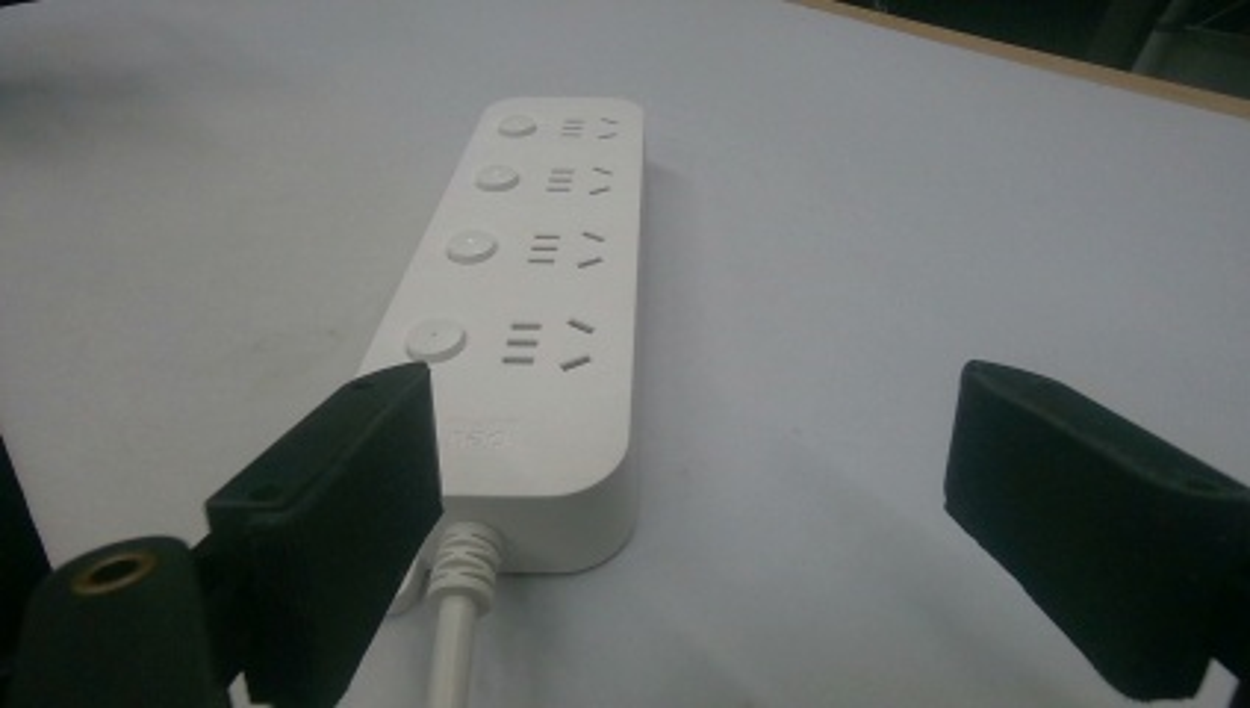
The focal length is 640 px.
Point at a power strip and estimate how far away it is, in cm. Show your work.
Position in the image: (514, 302)
Endpoints: (379, 331), (633, 336)
Apparent span = √((633 − 379)² + (336 − 331)²) = 254 px
Physical span ≈ 6.6 cm
Depth = focal length × physical span / apparent span = 640 × 6.6 / 254 = 16.6 cm
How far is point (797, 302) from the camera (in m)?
0.226
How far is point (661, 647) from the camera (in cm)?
14.0
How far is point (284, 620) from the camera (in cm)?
6.3
